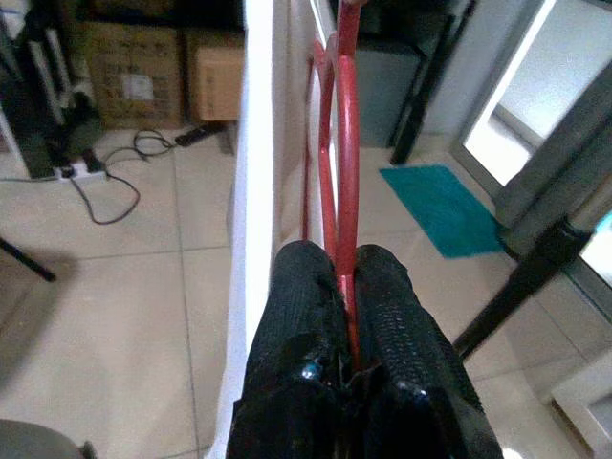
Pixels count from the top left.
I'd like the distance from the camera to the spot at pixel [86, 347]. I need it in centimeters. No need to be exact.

approx. 89 cm

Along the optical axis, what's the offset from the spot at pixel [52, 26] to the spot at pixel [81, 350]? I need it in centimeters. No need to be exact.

approx. -27 cm

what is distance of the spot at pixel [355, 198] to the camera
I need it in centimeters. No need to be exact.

approx. 8 cm

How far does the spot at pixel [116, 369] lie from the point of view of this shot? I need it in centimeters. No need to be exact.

approx. 87 cm

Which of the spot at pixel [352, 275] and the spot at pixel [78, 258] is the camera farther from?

the spot at pixel [78, 258]

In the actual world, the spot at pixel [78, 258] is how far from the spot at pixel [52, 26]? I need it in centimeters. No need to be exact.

approx. 72 cm

